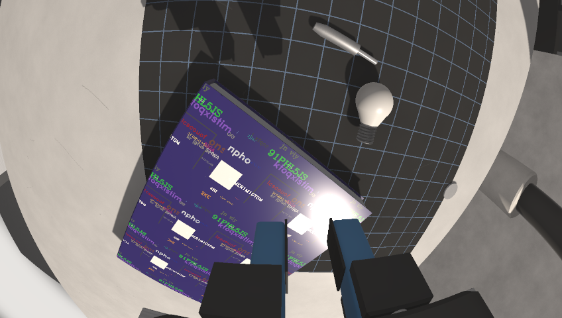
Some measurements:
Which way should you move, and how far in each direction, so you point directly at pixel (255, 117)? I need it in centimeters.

left 3.1, up 3.8

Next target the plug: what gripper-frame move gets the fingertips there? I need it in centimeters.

right 2.7, up 9.3, forward 7.2

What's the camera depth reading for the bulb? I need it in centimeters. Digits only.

13.6

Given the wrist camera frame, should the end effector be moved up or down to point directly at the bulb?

up

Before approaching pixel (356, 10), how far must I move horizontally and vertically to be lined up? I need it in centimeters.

right 4.1, up 11.9

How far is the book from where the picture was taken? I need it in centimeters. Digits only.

16.4

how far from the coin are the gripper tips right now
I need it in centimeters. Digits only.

20.7

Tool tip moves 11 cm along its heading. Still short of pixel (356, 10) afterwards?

No

